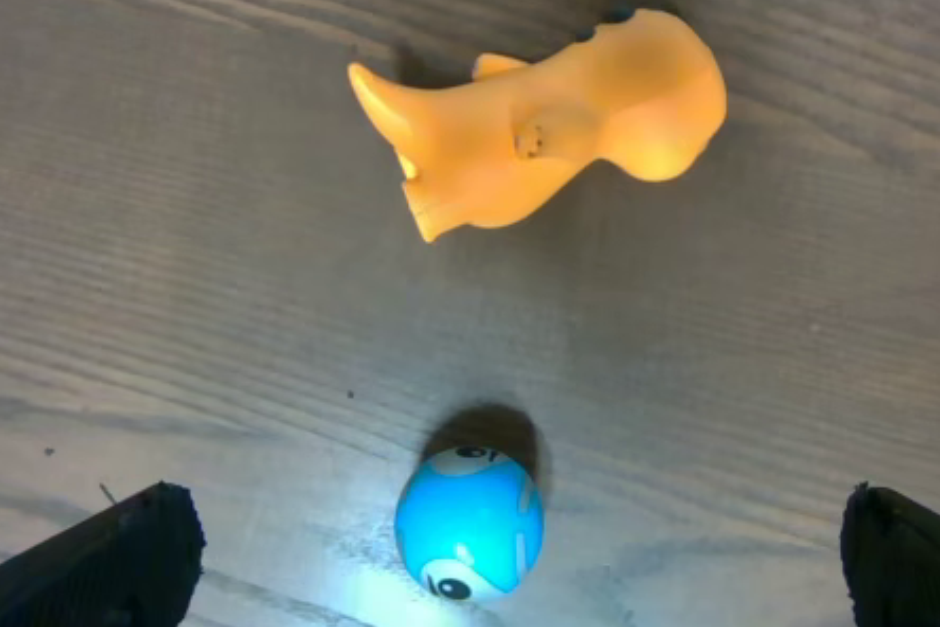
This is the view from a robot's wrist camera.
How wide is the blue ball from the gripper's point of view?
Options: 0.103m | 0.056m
0.056m
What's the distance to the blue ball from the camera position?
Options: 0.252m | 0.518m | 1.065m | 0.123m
0.252m
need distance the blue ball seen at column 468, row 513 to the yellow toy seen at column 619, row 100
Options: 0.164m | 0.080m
0.164m
